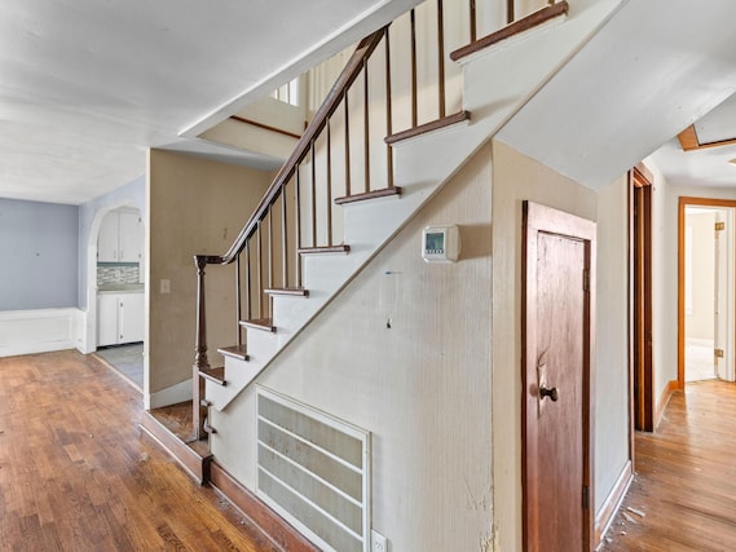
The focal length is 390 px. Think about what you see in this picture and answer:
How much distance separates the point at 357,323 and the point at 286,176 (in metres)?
0.91

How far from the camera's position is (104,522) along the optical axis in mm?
2077

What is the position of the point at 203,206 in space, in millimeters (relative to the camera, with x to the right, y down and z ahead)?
(-1522, -645, 3547)

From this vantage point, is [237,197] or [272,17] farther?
[237,197]

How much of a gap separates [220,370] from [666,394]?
4221 mm

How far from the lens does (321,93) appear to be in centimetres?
354

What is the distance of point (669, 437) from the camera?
3.11 meters

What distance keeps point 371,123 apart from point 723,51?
2165 millimetres

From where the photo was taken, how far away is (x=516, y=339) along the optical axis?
4.09 feet

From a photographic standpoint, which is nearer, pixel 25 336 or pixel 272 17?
pixel 272 17

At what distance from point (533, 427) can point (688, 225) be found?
7114mm

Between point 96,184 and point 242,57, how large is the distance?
3.82m

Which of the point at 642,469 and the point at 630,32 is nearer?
the point at 630,32

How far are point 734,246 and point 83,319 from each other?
8.72 metres

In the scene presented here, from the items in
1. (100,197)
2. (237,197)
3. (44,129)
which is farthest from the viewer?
(100,197)

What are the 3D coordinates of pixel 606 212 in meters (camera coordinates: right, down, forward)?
(1.32, -0.35, 2.17)

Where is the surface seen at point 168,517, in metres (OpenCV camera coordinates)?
(-1.11, 1.35, 2.13)

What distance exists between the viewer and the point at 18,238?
224 inches

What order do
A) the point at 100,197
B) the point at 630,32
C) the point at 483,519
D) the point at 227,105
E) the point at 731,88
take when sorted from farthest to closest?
1. the point at 100,197
2. the point at 227,105
3. the point at 731,88
4. the point at 483,519
5. the point at 630,32

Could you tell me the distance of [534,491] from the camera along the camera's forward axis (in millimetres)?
1313

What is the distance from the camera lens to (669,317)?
152 inches

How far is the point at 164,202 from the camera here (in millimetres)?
3299

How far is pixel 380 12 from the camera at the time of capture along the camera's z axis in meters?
1.52
